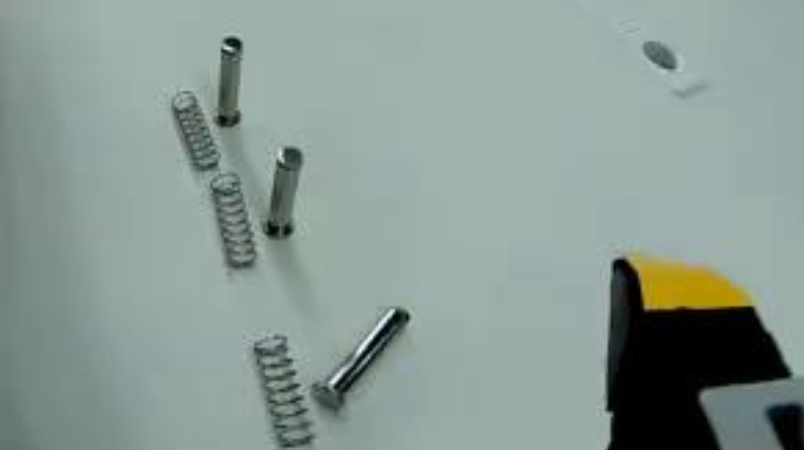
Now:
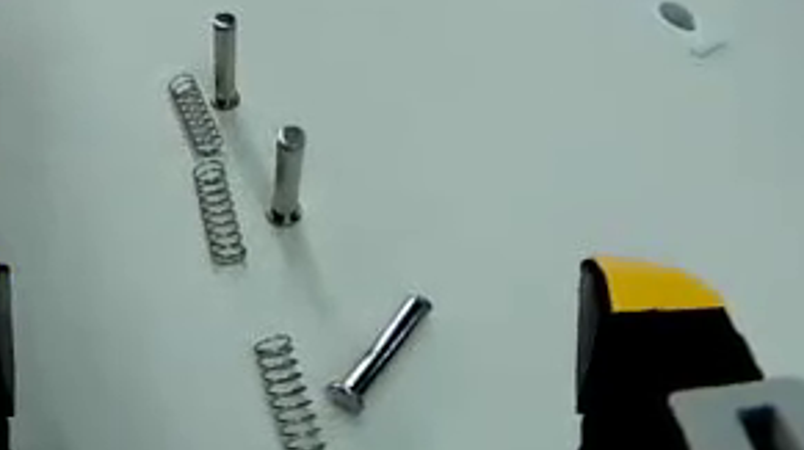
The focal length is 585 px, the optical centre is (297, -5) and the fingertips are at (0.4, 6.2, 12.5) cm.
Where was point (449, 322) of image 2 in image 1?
[428, 332]
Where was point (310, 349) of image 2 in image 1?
[301, 350]
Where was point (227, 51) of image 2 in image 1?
[232, 73]
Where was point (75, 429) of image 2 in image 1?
[57, 425]
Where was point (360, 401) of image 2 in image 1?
[342, 400]
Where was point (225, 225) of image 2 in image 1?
[240, 233]
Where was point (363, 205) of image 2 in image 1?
[353, 221]
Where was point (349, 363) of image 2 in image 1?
[332, 366]
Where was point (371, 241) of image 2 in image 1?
[362, 251]
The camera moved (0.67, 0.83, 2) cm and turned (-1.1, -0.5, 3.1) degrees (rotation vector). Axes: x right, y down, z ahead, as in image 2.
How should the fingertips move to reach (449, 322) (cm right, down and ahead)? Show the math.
Match in image 1: (428, 332)
Lens distortion: too large to triangulate
Depth by eye ≈ 22.0 cm
Right of the camera ≈ 6.6 cm
Down from the camera ≈ 14.3 cm
From the fingertips = (right, down, depth) - fingertips = (6.6, 14.3, 22.0) - (0.4, 6.2, 12.5) = (6.2, 8.1, 9.5) cm
Would the fingertips close on that exact spot? no
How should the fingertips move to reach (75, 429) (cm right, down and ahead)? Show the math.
Match in image 1: (57, 425)
Lens distortion: too large to triangulate
Depth by eye ≈ 16.6 cm
Right of the camera ≈ -8.5 cm
Down from the camera ≈ 16.6 cm
From the fingertips = (right, down, depth) - fingertips = (-8.5, 16.6, 16.6) - (0.4, 6.2, 12.5) = (-8.9, 10.4, 4.1) cm
Would the fingertips close on that exact spot? no
